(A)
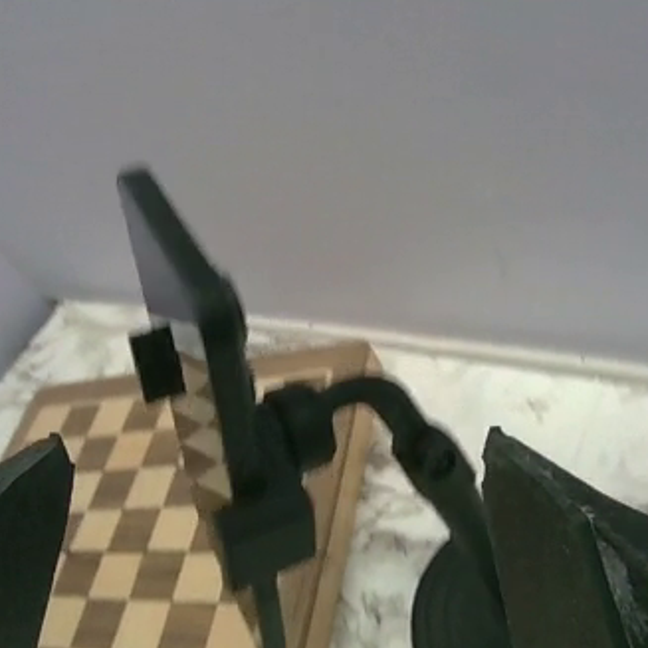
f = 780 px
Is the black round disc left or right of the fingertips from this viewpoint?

right

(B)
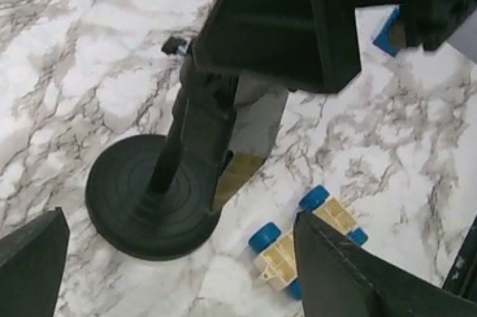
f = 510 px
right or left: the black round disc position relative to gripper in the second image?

left

